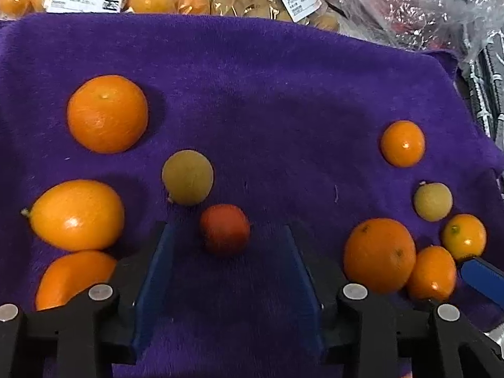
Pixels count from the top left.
Which direction, left or right, should a viewer glance to move from the small reddish fruit at (x=225, y=229) over to the large orange at (x=108, y=113) in this picture? left
Would a coin placed midway between the large orange at (x=108, y=113) and the small reddish fruit at (x=225, y=229) be on the left of the small reddish fruit at (x=225, y=229) in the photo? yes
